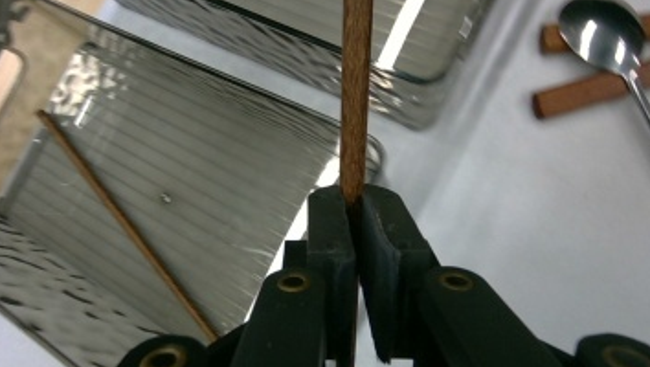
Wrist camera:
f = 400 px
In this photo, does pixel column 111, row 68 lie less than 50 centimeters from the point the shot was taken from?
Yes.
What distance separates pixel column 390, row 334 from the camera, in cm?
7.4 centimeters from the camera.
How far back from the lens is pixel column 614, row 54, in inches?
8.4 inches from the camera.
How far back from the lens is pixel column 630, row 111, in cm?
Around 21.9 centimeters.
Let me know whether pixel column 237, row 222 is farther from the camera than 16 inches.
No.
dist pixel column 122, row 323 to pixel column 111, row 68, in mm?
I get 183 millimeters.
